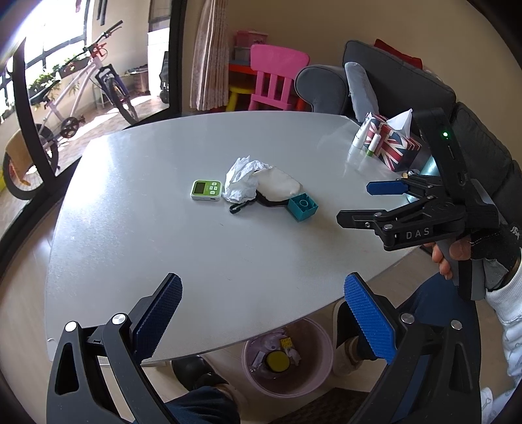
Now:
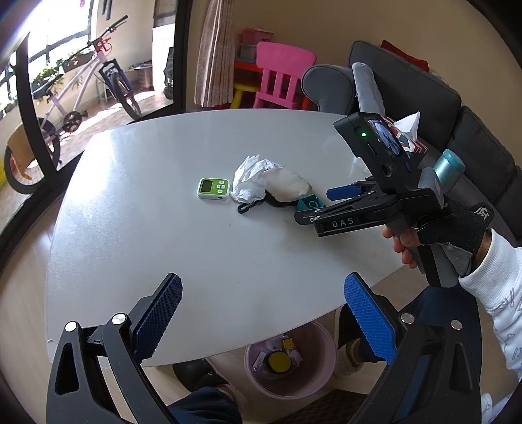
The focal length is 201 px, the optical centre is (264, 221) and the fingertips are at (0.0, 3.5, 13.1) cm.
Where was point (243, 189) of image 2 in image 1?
[235, 190]
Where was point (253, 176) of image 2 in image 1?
[244, 176]
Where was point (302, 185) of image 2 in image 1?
[292, 185]
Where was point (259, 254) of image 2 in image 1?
[251, 253]
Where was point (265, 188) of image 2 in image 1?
[255, 188]
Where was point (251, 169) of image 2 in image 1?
[241, 170]
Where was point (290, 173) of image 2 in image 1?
[281, 173]
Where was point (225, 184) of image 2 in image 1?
[218, 186]
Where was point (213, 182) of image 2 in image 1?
[206, 184]
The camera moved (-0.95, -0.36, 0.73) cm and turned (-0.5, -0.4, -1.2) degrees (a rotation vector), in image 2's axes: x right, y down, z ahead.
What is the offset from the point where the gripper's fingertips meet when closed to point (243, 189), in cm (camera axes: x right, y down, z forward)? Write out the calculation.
Match in image 1: (235, 190)
Lens distortion: small
Corrected for the turn = (235, 190) rotated by (0.5, 0.4, 1.2) degrees = (237, 188)
Disparity in x = 237 - 243 = -6 px, too small to triangulate
Depth by eye ~ 27.2 cm
Right of the camera = (x - centre x) * depth / focal length = (243 - 264) * 27.2 / 201 = -2.8 cm
Down from the camera = (y - centre y) * depth / focal length = (189 - 221) * 27.2 / 201 = -4.3 cm
Offset = (right, down, depth) - fingertips = (-2.8, -4.3, 27.2) - (0.0, 3.5, 13.1) = (-2.8, -7.8, 14.1) cm
Between the fingers? no
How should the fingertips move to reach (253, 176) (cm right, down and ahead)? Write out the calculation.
Match in image 1: (244, 176)
Lens distortion: small
Corrected for the turn = (244, 176) rotated by (0.5, 0.4, 1.2) degrees = (246, 174)
Disparity in x = 246 - 253 = -7 px, too small to triangulate
Depth by eye ~ 25.8 cm
Right of the camera = (x - centre x) * depth / focal length = (253 - 264) * 25.8 / 201 = -1.4 cm
Down from the camera = (y - centre y) * depth / focal length = (176 - 221) * 25.8 / 201 = -5.8 cm
Offset = (right, down, depth) - fingertips = (-1.4, -5.8, 25.8) - (0.0, 3.5, 13.1) = (-1.4, -9.3, 12.7) cm
Between the fingers? no
